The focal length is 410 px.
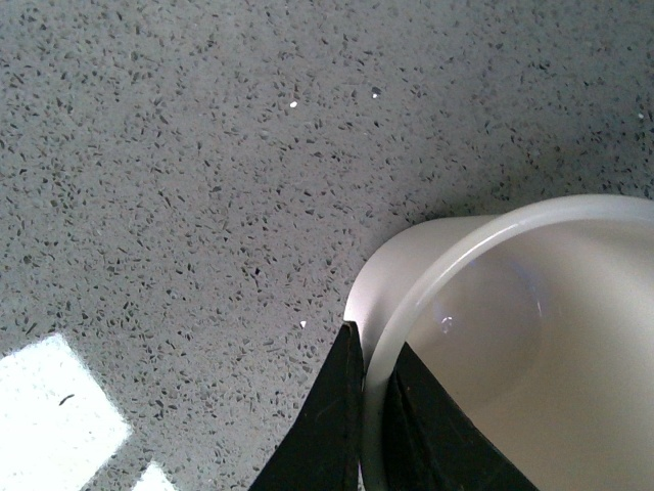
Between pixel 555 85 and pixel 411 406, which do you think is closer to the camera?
pixel 411 406

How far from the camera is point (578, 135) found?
0.167 metres

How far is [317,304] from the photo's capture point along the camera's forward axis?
6.42 inches

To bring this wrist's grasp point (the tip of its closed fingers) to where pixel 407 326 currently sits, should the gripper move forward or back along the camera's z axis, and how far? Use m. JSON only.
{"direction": "back", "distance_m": 0.026}

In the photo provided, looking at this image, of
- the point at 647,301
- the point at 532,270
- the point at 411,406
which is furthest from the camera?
the point at 532,270

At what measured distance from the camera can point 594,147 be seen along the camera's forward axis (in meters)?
0.168

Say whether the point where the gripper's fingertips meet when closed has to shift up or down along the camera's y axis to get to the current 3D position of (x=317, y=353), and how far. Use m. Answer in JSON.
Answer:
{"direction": "down", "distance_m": 0.019}

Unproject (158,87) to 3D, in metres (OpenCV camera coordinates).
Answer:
(-0.065, -0.063, 0.157)

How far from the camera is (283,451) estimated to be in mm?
62

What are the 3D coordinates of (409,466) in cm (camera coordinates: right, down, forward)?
(1.3, 3.4, 6.4)

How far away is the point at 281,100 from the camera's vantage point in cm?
15.8

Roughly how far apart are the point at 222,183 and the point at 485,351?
0.125 m

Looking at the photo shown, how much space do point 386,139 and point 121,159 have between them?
10.4 cm

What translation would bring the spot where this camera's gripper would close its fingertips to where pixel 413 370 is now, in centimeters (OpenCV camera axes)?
(0.8, 0.2, -2.3)

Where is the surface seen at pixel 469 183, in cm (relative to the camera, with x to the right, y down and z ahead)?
(5.8, -2.8, 16.5)

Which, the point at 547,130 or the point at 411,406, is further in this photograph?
the point at 547,130

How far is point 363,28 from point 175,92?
0.078 m

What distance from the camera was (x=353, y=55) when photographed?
16.0 centimetres

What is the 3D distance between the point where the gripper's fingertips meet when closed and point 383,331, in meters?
0.026

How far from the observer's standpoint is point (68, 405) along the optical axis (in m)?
0.158

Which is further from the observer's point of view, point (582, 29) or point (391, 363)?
point (582, 29)

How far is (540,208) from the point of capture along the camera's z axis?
7.3cm

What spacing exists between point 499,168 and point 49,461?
21.4 cm

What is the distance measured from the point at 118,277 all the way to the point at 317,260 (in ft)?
0.254

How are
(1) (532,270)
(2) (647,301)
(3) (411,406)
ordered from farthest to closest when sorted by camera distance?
(1) (532,270)
(2) (647,301)
(3) (411,406)

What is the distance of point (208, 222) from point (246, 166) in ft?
0.086

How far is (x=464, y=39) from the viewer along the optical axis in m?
0.163
